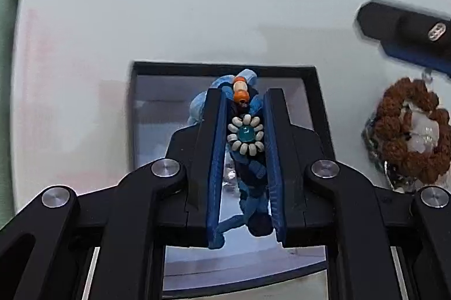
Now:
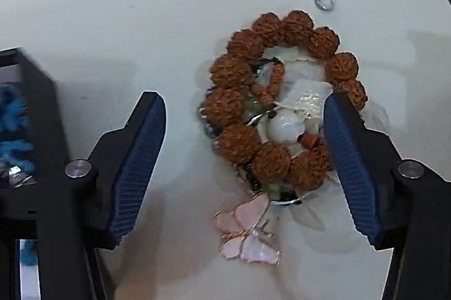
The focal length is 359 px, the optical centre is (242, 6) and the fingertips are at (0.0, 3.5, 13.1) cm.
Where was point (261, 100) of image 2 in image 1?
[403, 128]
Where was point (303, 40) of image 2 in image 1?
[421, 97]
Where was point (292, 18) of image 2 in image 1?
[417, 83]
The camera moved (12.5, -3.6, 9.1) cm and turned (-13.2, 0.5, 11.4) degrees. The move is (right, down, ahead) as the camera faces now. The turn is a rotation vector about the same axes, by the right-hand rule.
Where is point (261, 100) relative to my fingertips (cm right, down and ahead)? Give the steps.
Same point in image 1: (403, 128)
Lens distortion: too large to triangulate
Depth by eye ≈ 16.8 cm
Right of the camera = (x - centre x) · depth / focal length = (261 - 242) · 16.8 / 359 = 0.9 cm
Down from the camera = (y - centre y) · depth / focal length = (100 - 6) · 16.8 / 359 = 4.4 cm
From the fingertips = (right, down, depth) - fingertips = (0.9, 4.4, 16.8) - (0.0, 3.5, 13.1) = (0.9, 0.9, 3.7) cm
Between the fingers? no
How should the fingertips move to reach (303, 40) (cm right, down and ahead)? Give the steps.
Same point in image 1: (421, 97)
Lens distortion: too large to triangulate
Depth by eye ≈ 19.4 cm
Right of the camera = (x - centre x) · depth / focal length = (303 - 242) · 19.4 / 359 = 3.3 cm
Down from the camera = (y - centre y) · depth / focal length = (40 - 6) · 19.4 / 359 = 1.8 cm
From the fingertips = (right, down, depth) - fingertips = (3.3, 1.8, 19.4) - (0.0, 3.5, 13.1) = (3.3, -1.7, 6.3) cm
Between the fingers? no
